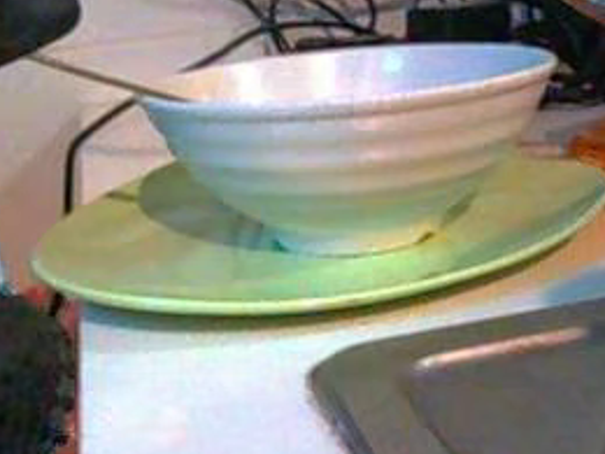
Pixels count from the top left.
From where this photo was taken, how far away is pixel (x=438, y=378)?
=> 249 millimetres.
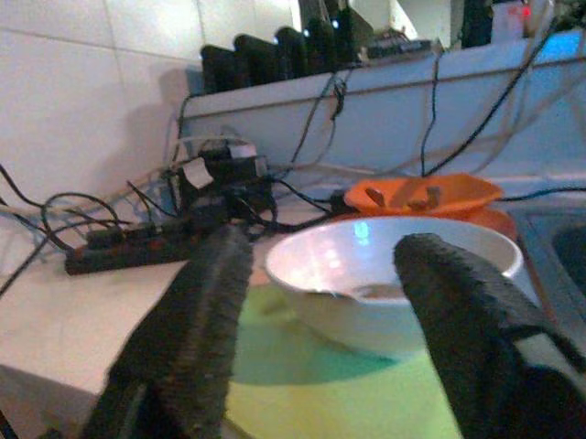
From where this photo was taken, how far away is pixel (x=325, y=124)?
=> 672 millimetres.
